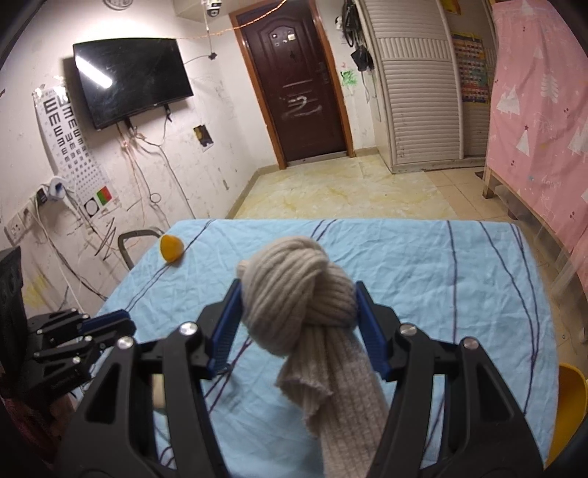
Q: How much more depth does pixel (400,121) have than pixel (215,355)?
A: Seen from the camera, pixel (400,121) lies further off than pixel (215,355) by about 1.53 m.
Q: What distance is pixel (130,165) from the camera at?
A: The camera's distance to pixel (130,165) comes out to 0.95 m.
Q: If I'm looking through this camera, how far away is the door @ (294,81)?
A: In this image, the depth of the door @ (294,81) is roughly 2.09 m.
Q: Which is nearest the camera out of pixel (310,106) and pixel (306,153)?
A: Of the two, pixel (310,106) and pixel (306,153), the one nearest the camera is pixel (310,106).
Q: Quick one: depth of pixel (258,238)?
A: From the lens, pixel (258,238) is about 0.31 m away.
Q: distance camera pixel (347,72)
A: Pixel (347,72) appears at a camera distance of 1.88 m.
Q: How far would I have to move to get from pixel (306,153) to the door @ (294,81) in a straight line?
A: As the crow flies, pixel (306,153) to the door @ (294,81) is 0.89 m.
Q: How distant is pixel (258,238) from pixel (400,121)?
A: A straight line from pixel (400,121) to pixel (258,238) would be 1.84 m long.
